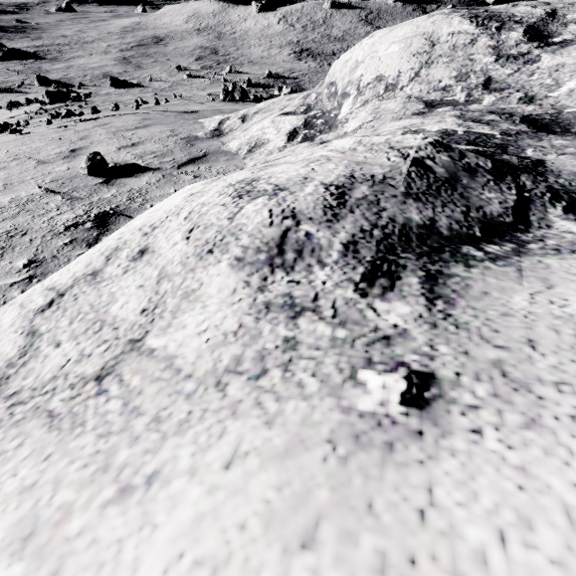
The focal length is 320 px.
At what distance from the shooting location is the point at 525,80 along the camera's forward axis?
3.36 m

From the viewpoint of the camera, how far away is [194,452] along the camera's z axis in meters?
0.82

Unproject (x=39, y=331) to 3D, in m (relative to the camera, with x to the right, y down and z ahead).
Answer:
(-1.17, 0.21, 1.48)

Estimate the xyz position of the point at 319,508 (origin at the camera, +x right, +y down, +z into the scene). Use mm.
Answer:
(65, 454, 645)

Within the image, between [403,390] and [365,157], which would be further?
[365,157]

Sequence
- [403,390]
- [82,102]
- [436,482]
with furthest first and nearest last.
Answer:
[82,102] → [403,390] → [436,482]

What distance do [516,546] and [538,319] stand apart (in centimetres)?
74

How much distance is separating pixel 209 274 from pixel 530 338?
1209 millimetres

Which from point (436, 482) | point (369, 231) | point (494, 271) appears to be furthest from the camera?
point (369, 231)

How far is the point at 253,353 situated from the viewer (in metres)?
1.10

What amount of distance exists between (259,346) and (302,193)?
3.25 feet

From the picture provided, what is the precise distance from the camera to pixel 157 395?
104cm

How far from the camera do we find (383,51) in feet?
14.3

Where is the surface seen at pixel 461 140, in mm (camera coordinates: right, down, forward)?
(1378, -1169, 2581)

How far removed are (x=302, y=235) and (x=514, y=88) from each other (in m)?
3.41

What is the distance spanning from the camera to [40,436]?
3.28 feet

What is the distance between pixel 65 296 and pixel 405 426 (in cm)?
170

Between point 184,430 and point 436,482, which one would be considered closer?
point 436,482

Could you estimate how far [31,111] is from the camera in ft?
86.2

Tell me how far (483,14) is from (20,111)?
118 feet

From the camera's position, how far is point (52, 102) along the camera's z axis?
30.3 meters

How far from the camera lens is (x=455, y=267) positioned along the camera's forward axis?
1.34 meters

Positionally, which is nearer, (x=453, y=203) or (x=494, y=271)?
(x=494, y=271)
